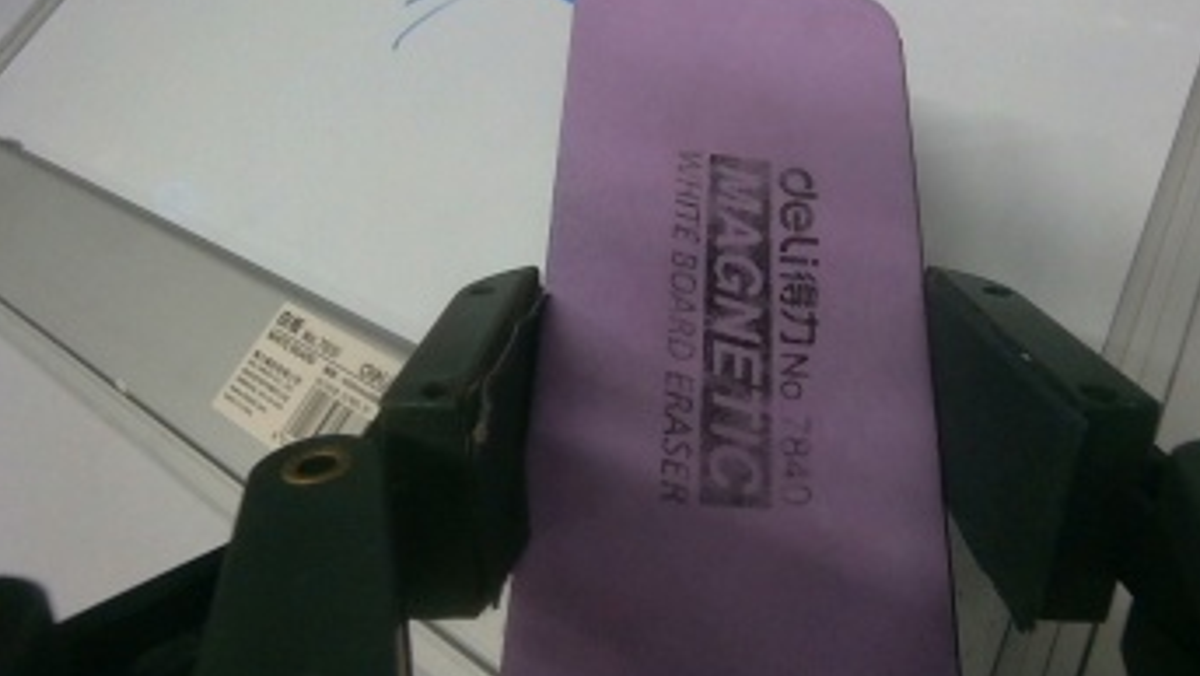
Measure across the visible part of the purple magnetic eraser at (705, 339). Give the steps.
True size ≈ 4.6 cm
Edges: (544, 339), (921, 339)
Size in the image = 921 - 544 = 377 px
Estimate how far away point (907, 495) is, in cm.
8.6
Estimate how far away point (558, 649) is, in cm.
8.0
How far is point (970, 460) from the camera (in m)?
0.083
